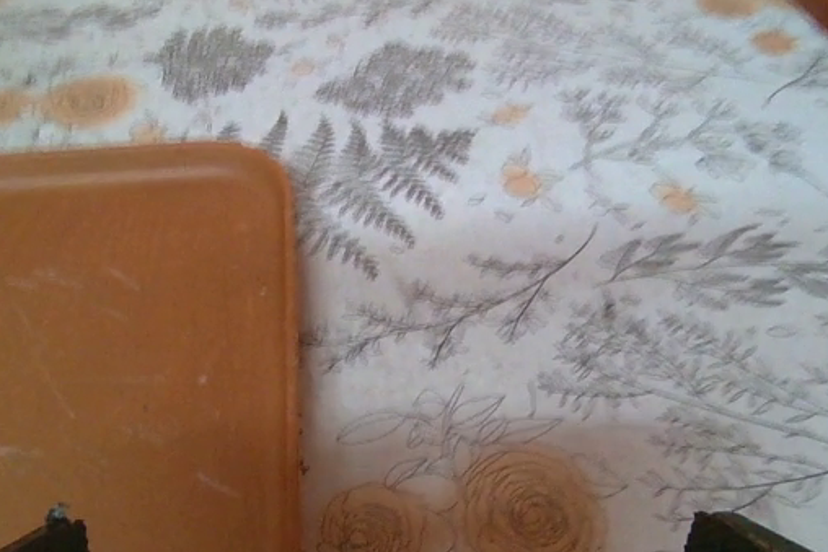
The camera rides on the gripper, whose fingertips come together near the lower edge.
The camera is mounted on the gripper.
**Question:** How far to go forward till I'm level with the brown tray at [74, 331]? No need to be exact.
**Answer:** 105 millimetres

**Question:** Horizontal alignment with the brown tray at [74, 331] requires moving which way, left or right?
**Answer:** left

